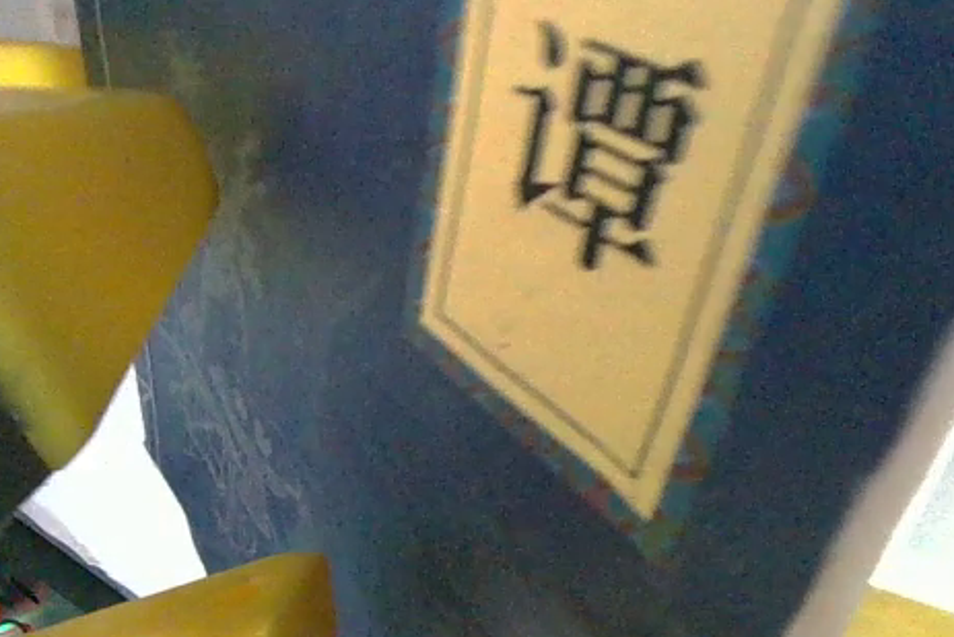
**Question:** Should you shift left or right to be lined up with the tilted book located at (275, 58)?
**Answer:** Left, no doubt.

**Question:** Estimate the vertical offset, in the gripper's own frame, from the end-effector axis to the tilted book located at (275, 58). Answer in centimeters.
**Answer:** It's 5.6 centimeters up in the gripper's frame.

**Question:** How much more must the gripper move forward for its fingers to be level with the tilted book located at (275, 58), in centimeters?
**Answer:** The tilted book located at (275, 58): 2.4 centimeters.

